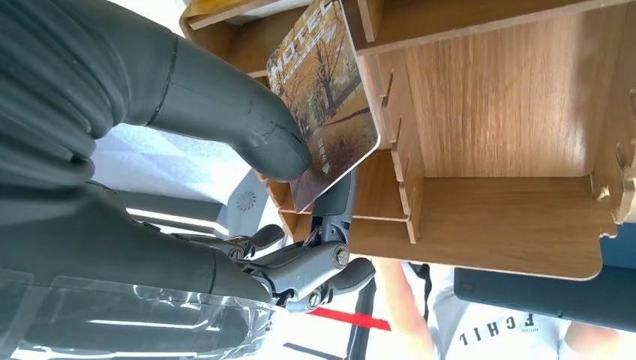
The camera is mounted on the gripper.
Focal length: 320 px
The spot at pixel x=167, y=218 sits 11.7 ft from the camera.
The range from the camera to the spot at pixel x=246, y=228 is 4.4 ft.
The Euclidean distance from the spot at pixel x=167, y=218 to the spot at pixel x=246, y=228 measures 8.5 ft.
